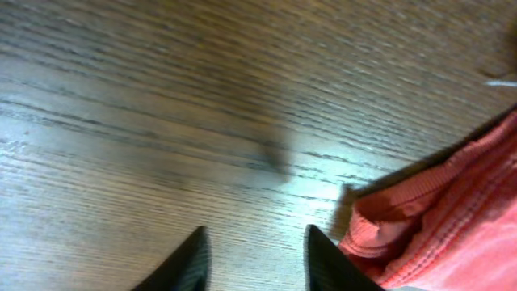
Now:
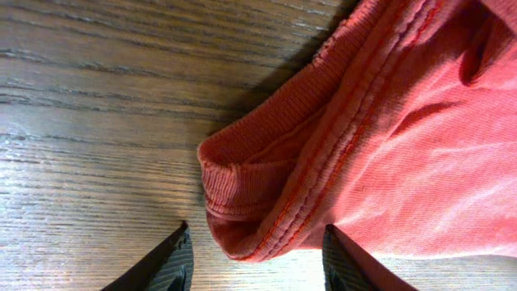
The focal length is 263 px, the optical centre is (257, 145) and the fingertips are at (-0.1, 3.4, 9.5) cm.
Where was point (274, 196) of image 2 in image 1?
[399, 244]
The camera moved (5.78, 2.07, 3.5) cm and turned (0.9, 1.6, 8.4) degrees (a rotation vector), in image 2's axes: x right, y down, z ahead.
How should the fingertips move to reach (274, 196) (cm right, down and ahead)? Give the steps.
In image 1: (399, 244)
Lens distortion: small
With the camera's turn undone = (399, 244) rotated by (-0.9, -1.6, -8.4) degrees = (403, 226)
Disparity in x = 403 - 274 = 129 px
Pixels from centre = 403 - 257 = 146 px
Depth = (focal length × move right - pixels from centre × move ahead) / disparity = (263 × 5.78 - 146 × 3.5) / 129 = (1520.14 - 511) / 129 = 1009.14 / 129 = 7.8 cm
Right of the camera = (x - centre x) × depth / focal length = (274 - 257) × 7.8 / 263 = 0.5 cm
Down from the camera = (y - centre y) × depth / focal length = (196 - 145) × 7.8 / 263 = 1.5 cm
From the fingertips = (right, down, depth) - fingertips = (0.5, 1.5, 7.8) - (-0.1, 3.4, 9.5) = (0.6, -1.9, -1.7) cm
Between the fingers? no
